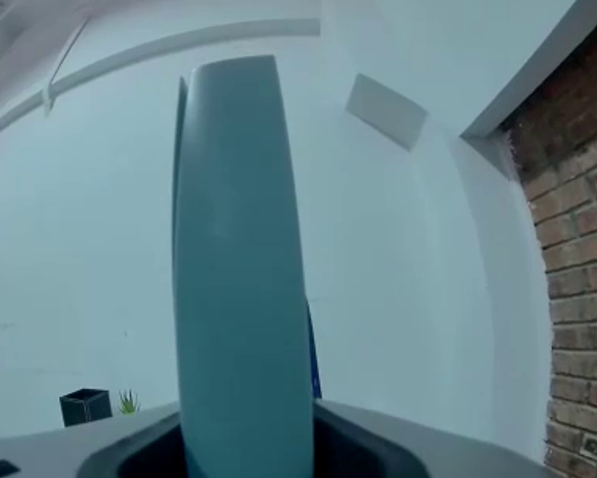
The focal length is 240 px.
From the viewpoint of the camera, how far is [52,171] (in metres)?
0.58

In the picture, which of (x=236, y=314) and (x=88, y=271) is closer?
(x=236, y=314)

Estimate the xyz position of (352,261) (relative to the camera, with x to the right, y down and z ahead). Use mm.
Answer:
(131, 53, 570)

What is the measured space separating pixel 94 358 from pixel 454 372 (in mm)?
911

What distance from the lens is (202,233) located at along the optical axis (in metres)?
0.07

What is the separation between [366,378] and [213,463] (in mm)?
536

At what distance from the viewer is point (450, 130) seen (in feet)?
1.79

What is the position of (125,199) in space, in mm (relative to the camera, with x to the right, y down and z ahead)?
(-486, -130, 569)

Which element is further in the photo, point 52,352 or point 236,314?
point 52,352

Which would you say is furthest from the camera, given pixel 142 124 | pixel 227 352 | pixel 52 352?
pixel 142 124

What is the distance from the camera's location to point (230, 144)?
0.281 feet

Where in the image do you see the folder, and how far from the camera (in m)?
(243, 341), 0.065 m

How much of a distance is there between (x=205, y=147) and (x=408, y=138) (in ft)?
2.36

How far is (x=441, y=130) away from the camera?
551mm

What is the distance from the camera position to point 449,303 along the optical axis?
51.5cm

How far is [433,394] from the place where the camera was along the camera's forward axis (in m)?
0.47

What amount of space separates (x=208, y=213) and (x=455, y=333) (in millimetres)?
607

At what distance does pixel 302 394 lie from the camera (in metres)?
0.07
